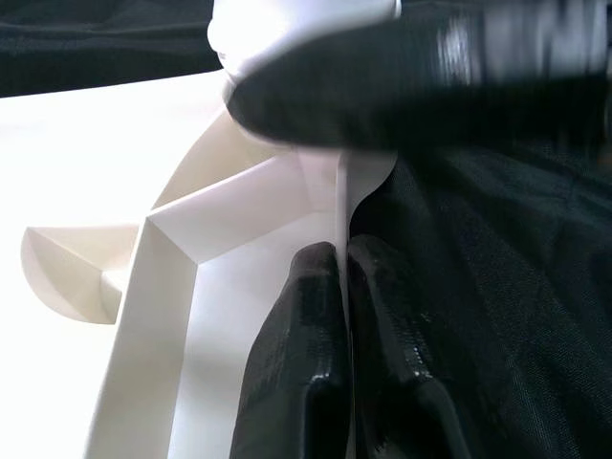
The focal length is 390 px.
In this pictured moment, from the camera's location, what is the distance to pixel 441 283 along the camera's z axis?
0.13m

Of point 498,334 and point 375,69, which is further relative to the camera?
point 498,334

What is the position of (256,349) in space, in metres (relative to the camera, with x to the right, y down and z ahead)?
(-0.009, 0.021, 0.068)

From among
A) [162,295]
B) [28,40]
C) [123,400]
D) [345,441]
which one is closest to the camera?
[345,441]

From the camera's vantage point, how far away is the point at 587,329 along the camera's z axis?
118 mm

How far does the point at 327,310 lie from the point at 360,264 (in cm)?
2.0

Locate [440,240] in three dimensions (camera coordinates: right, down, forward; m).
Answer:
(0.045, 0.004, 0.135)

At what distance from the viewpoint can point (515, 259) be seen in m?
0.14

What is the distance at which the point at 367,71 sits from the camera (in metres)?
0.07

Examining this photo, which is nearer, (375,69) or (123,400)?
(375,69)

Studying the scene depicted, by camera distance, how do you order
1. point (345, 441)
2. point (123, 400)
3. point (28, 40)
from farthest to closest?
point (28, 40), point (123, 400), point (345, 441)

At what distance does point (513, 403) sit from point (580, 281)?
49 millimetres

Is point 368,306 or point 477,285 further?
point 477,285

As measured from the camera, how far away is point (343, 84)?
0.07 meters

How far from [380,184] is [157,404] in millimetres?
102

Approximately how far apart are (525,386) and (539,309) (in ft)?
0.09

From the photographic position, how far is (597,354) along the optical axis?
0.370 ft

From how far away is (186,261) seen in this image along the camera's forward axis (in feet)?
0.44

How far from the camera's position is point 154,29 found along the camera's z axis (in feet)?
0.71

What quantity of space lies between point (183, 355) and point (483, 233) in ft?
0.36

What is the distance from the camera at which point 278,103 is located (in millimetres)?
85

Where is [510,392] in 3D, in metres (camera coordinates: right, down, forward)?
(0.058, 0.047, 0.112)

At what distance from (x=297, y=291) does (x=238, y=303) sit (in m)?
0.07
